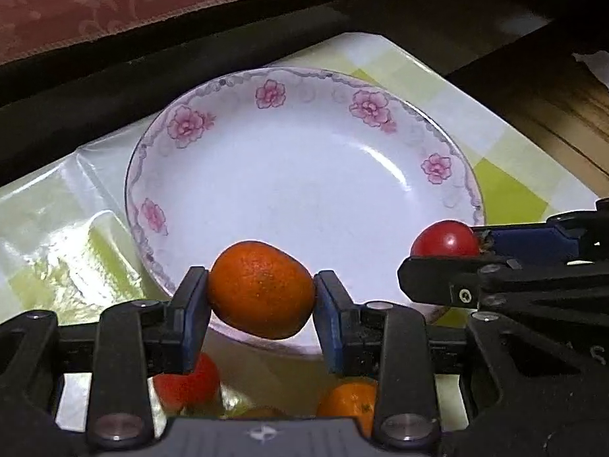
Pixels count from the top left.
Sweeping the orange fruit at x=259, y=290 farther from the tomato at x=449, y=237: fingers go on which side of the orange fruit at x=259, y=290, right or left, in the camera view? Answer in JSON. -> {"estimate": "right"}
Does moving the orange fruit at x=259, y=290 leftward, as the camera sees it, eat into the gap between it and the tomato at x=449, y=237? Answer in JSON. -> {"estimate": "no"}
